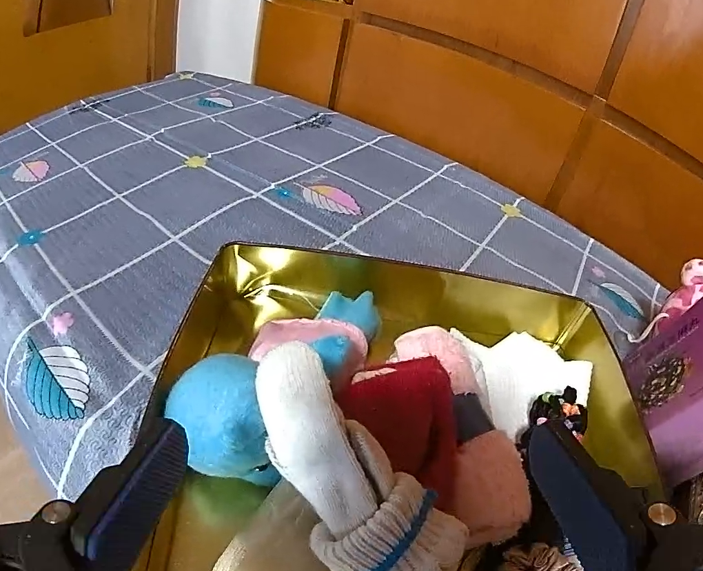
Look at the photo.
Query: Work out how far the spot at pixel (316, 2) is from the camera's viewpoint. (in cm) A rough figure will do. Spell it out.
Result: Sixty-one centimetres.
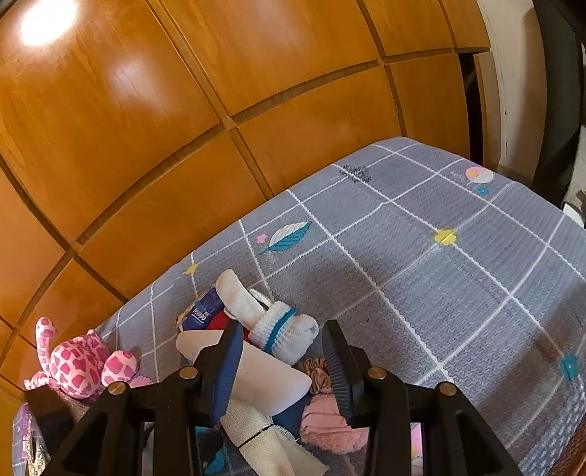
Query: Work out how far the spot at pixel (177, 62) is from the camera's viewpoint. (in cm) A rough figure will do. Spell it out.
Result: Twenty-nine centimetres.
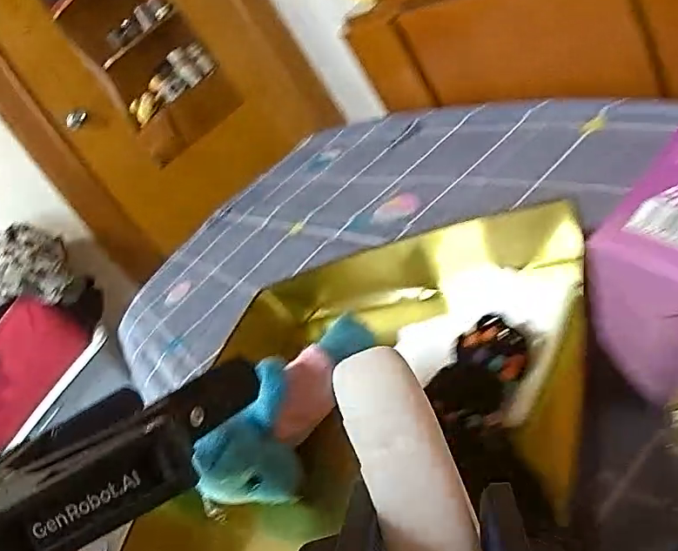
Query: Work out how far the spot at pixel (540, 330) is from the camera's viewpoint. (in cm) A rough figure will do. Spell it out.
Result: Twenty-nine centimetres.
